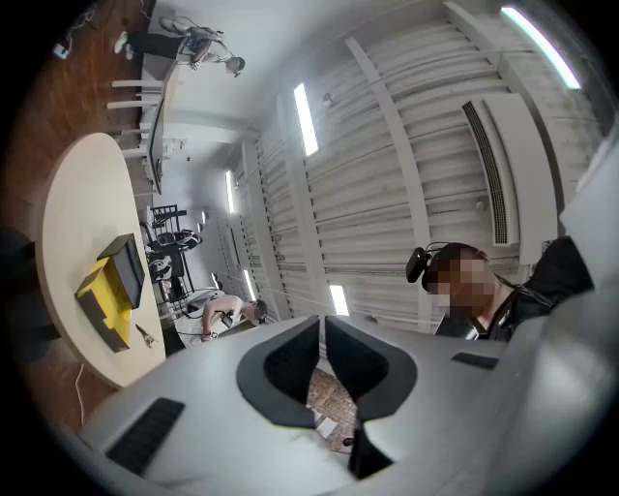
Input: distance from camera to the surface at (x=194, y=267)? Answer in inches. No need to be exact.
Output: The camera is 178 inches from the surface at (x=194, y=267).
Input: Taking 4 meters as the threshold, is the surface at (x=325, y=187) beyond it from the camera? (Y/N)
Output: N.
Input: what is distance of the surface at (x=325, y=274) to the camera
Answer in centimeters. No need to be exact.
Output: The camera is 258 centimeters from the surface at (x=325, y=274).
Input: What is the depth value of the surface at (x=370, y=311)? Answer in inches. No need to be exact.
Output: Looks like 83 inches.
